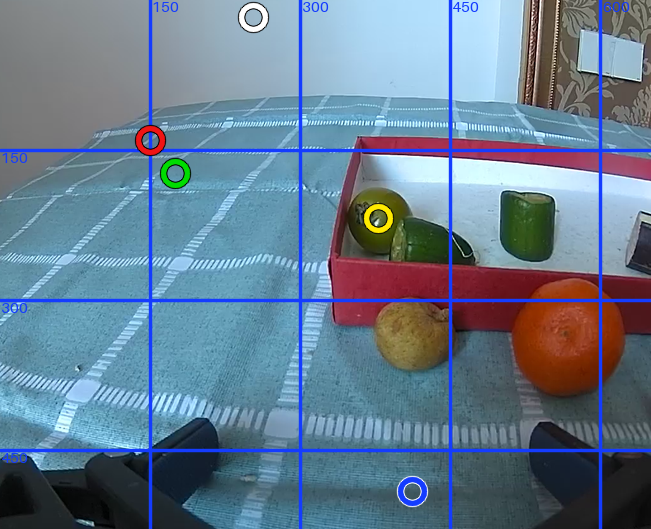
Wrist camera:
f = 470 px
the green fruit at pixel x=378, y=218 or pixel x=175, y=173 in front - the green fruit at pixel x=378, y=218
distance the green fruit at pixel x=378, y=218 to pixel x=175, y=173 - 22.9 cm
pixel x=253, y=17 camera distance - 78.6 cm
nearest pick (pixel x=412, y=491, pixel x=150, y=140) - pixel x=412, y=491
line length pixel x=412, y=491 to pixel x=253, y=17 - 85.7 cm
